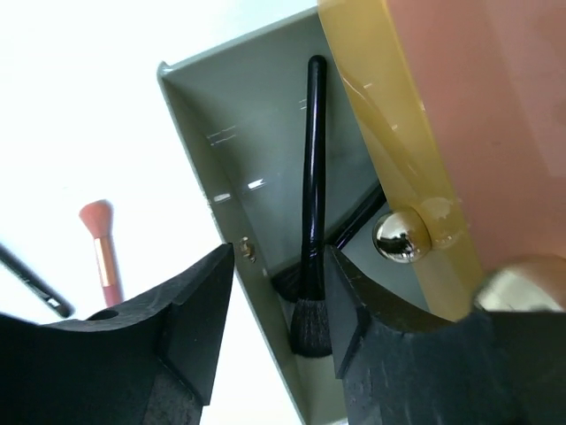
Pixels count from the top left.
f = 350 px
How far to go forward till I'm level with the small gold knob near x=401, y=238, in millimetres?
6 mm

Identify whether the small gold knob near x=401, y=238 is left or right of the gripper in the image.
Right

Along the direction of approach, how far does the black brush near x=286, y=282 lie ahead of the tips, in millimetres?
41 mm

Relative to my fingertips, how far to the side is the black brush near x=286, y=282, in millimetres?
Right: 2 mm

